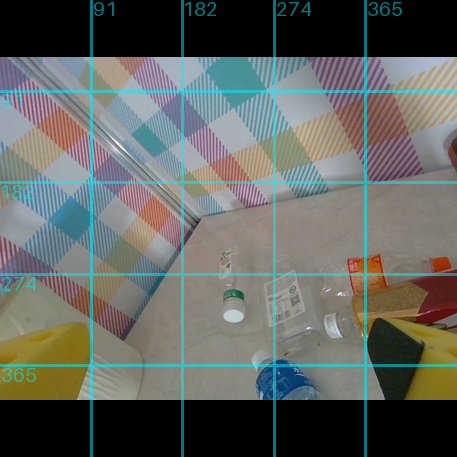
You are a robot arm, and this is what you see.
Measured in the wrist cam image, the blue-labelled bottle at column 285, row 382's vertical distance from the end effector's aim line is 0.231 m down.
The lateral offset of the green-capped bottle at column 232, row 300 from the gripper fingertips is 0.010 m to the right.
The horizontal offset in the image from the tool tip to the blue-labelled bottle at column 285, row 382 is 0.069 m to the right.
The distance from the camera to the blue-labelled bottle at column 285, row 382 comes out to 0.325 m.
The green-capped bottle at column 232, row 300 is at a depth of 0.509 m.
